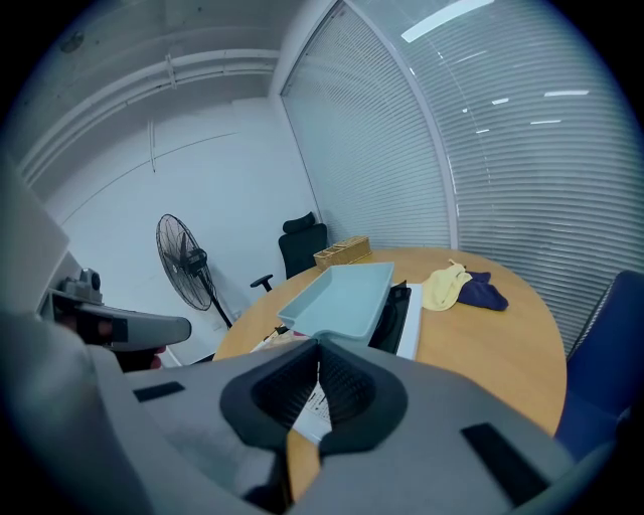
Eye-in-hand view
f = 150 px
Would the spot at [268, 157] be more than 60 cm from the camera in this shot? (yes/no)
yes
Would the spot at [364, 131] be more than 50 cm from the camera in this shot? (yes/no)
yes
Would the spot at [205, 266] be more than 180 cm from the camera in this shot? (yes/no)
no
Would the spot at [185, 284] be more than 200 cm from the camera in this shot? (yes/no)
no
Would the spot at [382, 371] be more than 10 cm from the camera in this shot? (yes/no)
no
